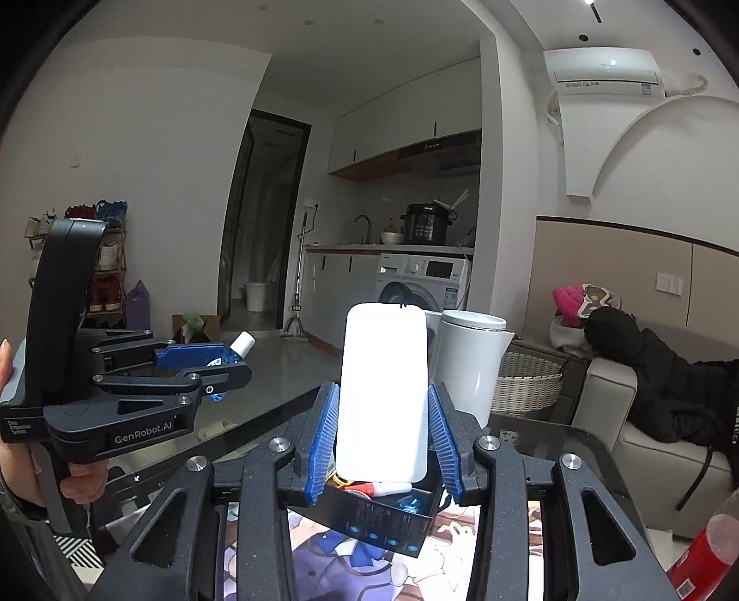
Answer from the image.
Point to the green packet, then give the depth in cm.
No green packet in view.
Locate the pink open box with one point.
Pink open box not visible.
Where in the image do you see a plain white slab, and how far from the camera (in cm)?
<382, 393>, 12.1 cm
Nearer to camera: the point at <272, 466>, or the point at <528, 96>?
point at <272, 466>
